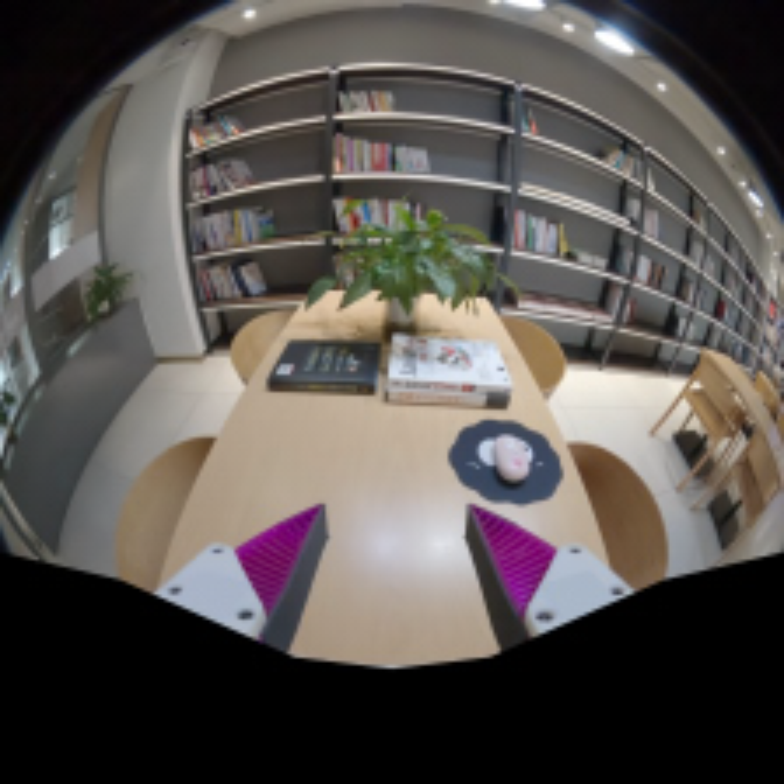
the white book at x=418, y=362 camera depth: 0.674 m
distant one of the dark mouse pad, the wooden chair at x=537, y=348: the wooden chair
